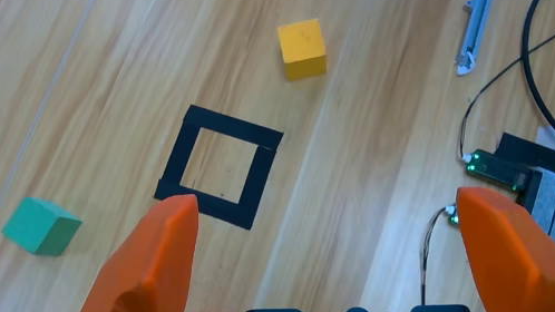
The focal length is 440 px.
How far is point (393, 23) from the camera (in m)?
0.46
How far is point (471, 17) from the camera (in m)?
0.43
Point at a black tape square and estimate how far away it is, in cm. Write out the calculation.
Location: (198, 118)
Edges: (202, 212), (234, 118)
Apparent span = sqrt((234 - 202)**2 + (212 - 118)**2) = 99 px
Real span ~ 10.0 cm
Depth = focal length * real span / apparent span = 440 * 10.0 / 99 = 44.4 cm
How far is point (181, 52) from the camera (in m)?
0.46
